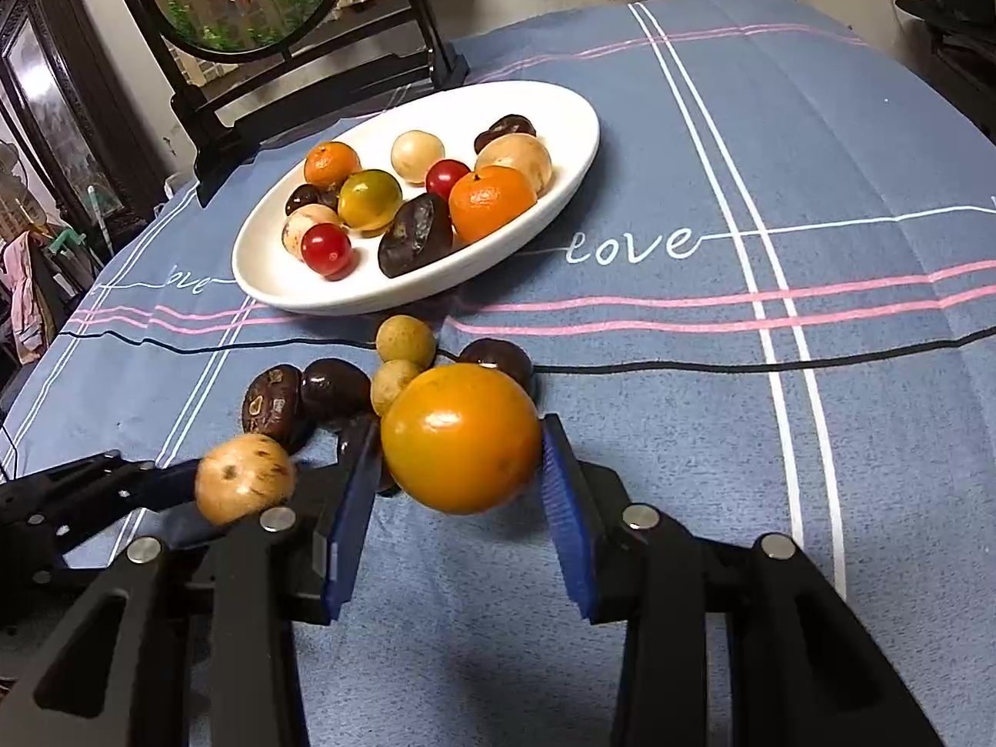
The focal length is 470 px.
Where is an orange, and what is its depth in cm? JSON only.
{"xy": [461, 449], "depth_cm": 10.1}
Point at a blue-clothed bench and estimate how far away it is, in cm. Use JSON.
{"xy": [853, 153], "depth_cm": 18.7}
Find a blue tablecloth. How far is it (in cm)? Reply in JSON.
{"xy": [853, 422], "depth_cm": 11.4}
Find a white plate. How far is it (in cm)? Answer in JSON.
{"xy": [568, 176], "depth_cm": 22.0}
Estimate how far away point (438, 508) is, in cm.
10.6
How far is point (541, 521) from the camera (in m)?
0.14
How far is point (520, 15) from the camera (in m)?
0.95
